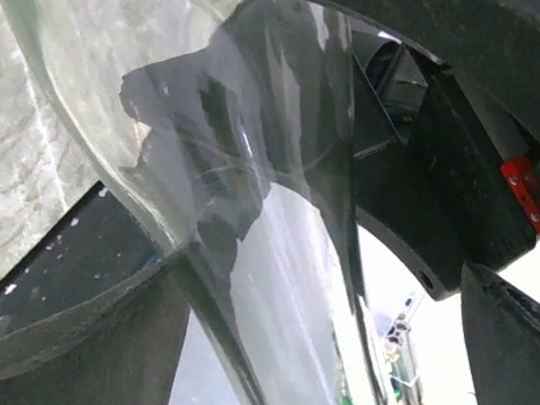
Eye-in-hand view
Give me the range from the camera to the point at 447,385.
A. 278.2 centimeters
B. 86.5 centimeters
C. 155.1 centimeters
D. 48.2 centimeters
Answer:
B
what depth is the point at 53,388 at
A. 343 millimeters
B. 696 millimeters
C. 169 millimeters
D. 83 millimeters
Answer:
D
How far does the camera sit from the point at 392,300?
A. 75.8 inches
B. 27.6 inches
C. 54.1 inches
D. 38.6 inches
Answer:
B
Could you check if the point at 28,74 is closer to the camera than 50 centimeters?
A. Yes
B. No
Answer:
A
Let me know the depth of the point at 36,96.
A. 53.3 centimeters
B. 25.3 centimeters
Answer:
B
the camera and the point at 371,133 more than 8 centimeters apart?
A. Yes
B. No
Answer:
A
